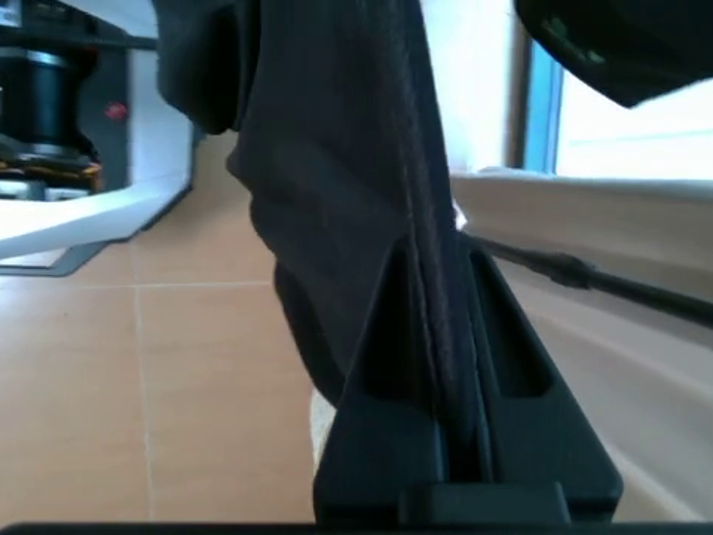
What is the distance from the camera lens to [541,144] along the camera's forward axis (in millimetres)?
1247

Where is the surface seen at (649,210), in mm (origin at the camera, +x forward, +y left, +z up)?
(610, -397, 77)

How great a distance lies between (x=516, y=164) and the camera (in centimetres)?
124.9

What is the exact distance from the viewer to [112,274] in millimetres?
1146

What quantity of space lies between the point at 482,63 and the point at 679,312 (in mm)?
833

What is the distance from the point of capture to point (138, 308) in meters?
1.170

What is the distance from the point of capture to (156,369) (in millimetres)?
1205

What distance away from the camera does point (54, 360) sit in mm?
1161

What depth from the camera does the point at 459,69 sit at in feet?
3.813

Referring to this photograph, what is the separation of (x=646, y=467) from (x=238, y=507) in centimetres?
105.3

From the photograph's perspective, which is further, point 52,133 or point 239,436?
point 239,436

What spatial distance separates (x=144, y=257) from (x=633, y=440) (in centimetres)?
105.0

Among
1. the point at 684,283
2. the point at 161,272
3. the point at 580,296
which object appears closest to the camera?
the point at 684,283

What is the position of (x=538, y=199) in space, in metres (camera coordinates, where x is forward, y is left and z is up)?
(0.879, -0.346, 0.128)

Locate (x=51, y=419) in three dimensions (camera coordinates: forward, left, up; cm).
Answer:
(118.5, 71.3, -35.8)

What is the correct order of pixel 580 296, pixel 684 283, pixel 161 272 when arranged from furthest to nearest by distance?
pixel 161 272
pixel 580 296
pixel 684 283

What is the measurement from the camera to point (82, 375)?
1.178 metres

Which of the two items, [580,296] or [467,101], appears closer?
[580,296]

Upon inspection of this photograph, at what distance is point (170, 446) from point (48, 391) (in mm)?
305

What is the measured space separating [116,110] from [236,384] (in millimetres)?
697

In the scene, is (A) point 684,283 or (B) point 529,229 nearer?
(A) point 684,283

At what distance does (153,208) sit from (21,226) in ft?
0.705

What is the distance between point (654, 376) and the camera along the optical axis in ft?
2.026
